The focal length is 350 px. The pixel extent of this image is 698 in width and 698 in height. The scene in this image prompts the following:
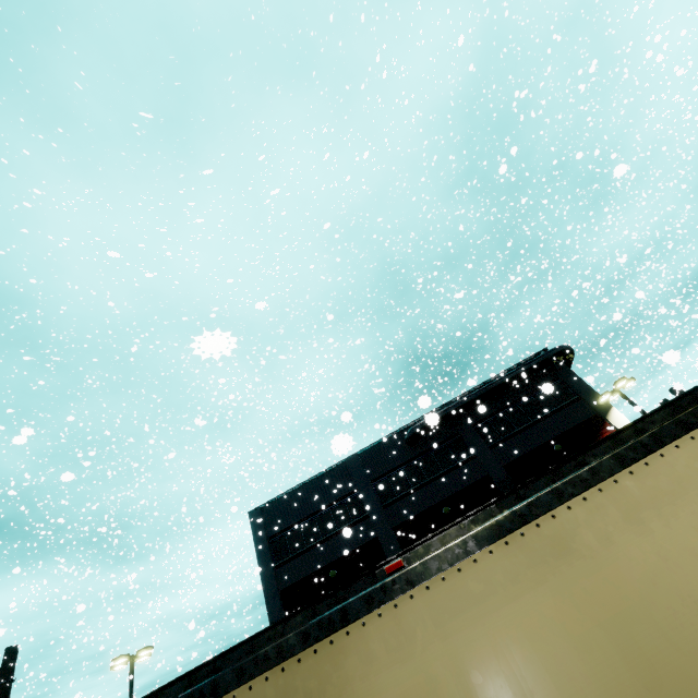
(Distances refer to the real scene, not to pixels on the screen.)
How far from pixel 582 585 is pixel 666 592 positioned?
41cm

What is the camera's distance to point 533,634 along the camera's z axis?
6.64ft

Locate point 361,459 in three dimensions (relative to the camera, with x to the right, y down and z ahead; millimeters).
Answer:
(909, 8019, 25281)

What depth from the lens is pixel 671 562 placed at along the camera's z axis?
79.9 inches

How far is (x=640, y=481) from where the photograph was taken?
2297 mm

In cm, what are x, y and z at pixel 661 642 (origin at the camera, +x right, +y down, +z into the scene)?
(166, 157, 186)

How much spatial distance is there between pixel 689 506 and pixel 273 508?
26.4 meters

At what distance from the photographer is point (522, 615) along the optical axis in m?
2.09

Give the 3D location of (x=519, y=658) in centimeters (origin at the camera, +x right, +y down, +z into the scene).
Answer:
(97, 176, 199)

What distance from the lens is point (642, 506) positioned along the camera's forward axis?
2.22 metres

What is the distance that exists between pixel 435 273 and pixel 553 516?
7.93 m

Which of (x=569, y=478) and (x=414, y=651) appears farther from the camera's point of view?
(x=569, y=478)

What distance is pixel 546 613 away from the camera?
2061 mm

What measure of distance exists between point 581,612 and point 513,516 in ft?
1.88

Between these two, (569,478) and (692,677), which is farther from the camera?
(569,478)

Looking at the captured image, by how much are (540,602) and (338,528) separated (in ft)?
77.0

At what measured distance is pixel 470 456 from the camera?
23125 mm

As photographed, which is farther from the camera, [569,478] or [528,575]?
[569,478]

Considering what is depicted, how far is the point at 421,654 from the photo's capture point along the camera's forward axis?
212cm

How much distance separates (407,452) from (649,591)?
77.0 ft

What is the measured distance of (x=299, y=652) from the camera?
230cm
